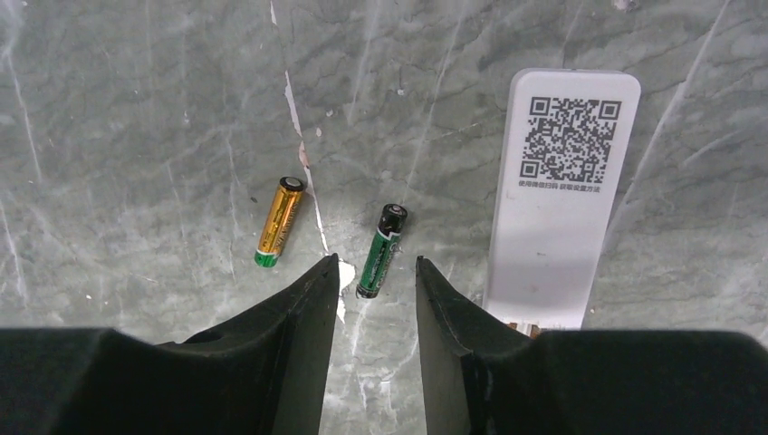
- Left or right: where is the slim white rectangular remote control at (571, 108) relative to the jaws?
- right
- Left or right: where is the copper-orange cylindrical battery at (292, 186) relative to the jaws?
- left
- How far forward along the tool axis does the dark green battery at (393, 213) sit relative to the gripper's fingertips?
- 1.9 centimeters
- How far laterally do the gripper fingers have to travel to be aligned with the dark green battery at (393, 213)?
- right: 0.7 centimeters
- What advance is still needed to bring the fingertips level with the copper-orange cylindrical battery at (292, 186)?
- 3.0 centimeters
- Given the gripper's current pointing direction, how far ahead of the fingertips is the slim white rectangular remote control?
- 1.7 centimeters
